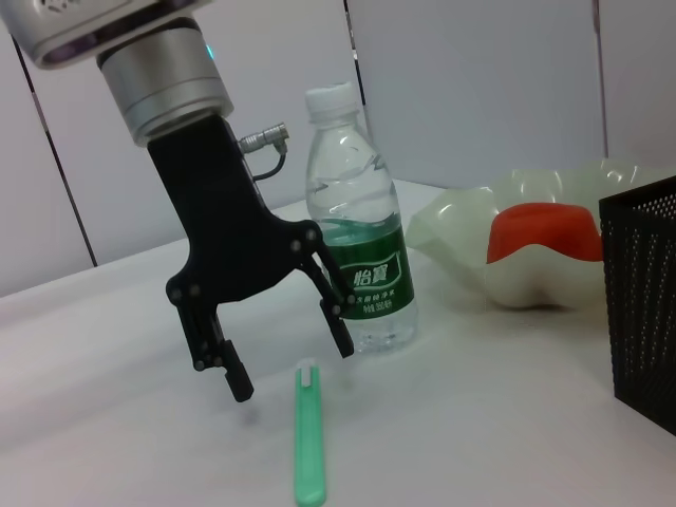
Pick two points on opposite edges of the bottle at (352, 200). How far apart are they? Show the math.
Real size ≈ 17.9 cm
Edge pixels: (315, 89), (401, 347)
Apparent size = √((401 - 315)² + (347 - 89)²) = 272 px
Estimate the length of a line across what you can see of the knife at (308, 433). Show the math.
Real size ≈ 1.6 cm
Edge pixels: (294, 433), (322, 433)
Apparent size = 322 - 294 = 28 px
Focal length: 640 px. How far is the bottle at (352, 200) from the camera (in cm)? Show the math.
Distance from the camera = focal length · real size / apparent size = 640 · 17.9 / 272 = 42.1 cm
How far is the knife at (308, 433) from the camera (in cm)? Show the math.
Distance from the camera = focal length · real size / apparent size = 640 · 1.6 / 28 = 36.6 cm
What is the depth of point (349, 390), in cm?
40.0
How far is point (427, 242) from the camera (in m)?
0.455
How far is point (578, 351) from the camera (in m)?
0.390
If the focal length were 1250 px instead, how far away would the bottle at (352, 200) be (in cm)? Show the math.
Distance from the camera = focal length · real size / apparent size = 1250 · 17.9 / 272 = 82.3 cm
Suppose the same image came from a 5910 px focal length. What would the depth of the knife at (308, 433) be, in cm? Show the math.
Distance from the camera = focal length · real size / apparent size = 5910 · 1.6 / 28 = 337.7 cm
